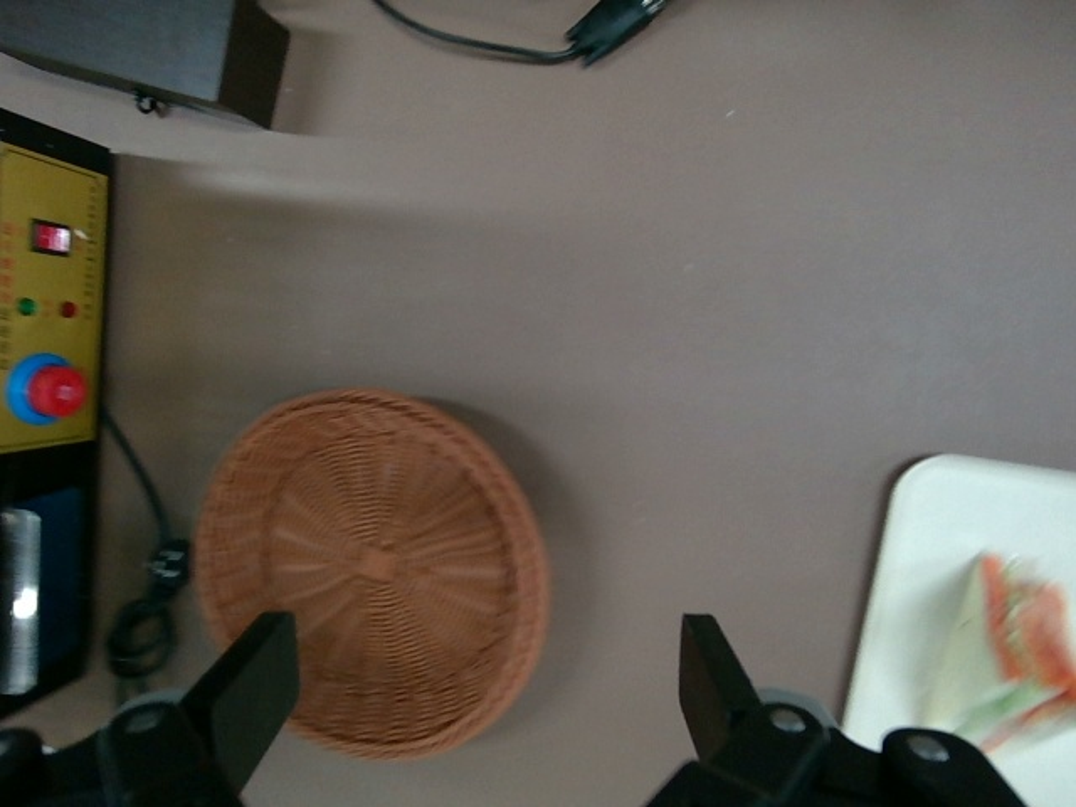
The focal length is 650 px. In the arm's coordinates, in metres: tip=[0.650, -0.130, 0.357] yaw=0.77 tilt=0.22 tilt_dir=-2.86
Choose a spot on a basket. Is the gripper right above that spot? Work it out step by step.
Basket: pixel (372, 570)
Spot straight below the gripper: (612, 451)
Offset right in the picture ≈ -0.196 m
Offset up in the picture ≈ -0.101 m
Picture right, in the arm's axes = (cos(yaw), sin(yaw)) = (cos(0.77), sin(0.77)) = (0.718, 0.696)
Picture up, in the arm's axes = (-sin(yaw), cos(yaw)) = (-0.696, 0.718)
Move = offset right × picture right + offset up × picture up = -0.196 × (0.718, 0.696) + (-0.101) × (-0.696, 0.718) = (-0.070, -0.209) m
New position = tip + move = (0.650, -0.130) + (-0.070, -0.209) = (0.580, -0.339) m
Distance to move = √((-0.070)² + (-0.209)²) = 0.220 m
Lined up (within 0.02 m)? 0.220 ≥ 0.02, so no
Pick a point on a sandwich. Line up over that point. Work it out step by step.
Sandwich: pixel (1001, 658)
Spot straight below the gripper: (612, 451)
Offset right in the picture ≈ 0.241 m
Offset up in the picture ≈ -0.112 m
Picture right, in the arm's axes = (cos(yaw), sin(yaw)) = (cos(0.77), sin(0.77)) = (0.718, 0.696)
Picture up, in the arm's axes = (-sin(yaw), cos(yaw)) = (-0.696, 0.718)
Move = offset right × picture right + offset up × picture up = 0.241 × (0.718, 0.696) + (-0.112) × (-0.696, 0.718) = (0.251, 0.087) m
New position = tip + move = (0.650, -0.130) + (0.251, 0.087) = (0.901, -0.043) m
Distance to move = √(0.251² + 0.087²) = 0.266 m
Already lined up (within 0.02 m)? 0.266 ≥ 0.02, so no
